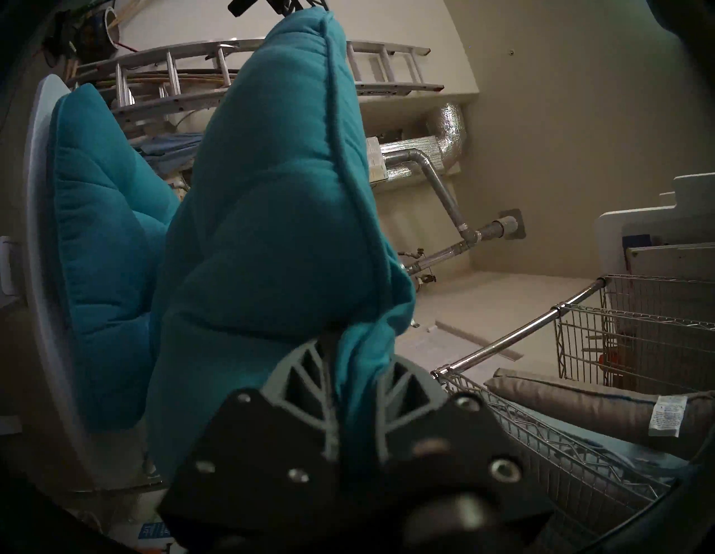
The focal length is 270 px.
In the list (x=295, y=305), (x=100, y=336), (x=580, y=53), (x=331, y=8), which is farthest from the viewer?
(x=331, y=8)

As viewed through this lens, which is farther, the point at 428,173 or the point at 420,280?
the point at 420,280

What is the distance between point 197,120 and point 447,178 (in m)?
2.493

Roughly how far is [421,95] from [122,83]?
6.974ft

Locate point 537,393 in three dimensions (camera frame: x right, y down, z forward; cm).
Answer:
(33.8, 22.7, 45.0)

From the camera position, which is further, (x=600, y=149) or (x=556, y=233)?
(x=556, y=233)

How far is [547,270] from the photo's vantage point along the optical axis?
2259 millimetres

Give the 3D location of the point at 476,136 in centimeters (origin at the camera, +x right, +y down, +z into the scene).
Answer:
(120.1, -132.1, 252.5)

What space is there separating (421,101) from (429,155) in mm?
468

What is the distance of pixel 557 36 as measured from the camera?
1448 millimetres

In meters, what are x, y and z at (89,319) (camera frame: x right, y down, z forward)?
(-0.301, 0.057, 0.256)

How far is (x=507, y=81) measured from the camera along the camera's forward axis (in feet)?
6.591

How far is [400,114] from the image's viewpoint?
241.3 cm

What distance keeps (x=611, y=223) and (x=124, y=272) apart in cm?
114.6

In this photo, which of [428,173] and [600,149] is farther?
[428,173]

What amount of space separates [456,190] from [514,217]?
79.8 cm

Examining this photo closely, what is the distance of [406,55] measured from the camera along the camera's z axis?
2.057 m

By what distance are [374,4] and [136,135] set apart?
2.102 m

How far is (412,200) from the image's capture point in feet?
9.749

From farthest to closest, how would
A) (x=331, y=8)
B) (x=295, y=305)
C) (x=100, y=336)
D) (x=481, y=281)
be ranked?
(x=481, y=281) > (x=331, y=8) > (x=100, y=336) > (x=295, y=305)

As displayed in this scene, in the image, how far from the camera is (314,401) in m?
0.081

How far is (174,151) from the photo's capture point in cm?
139.2

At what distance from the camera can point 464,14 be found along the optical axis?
2.053 metres
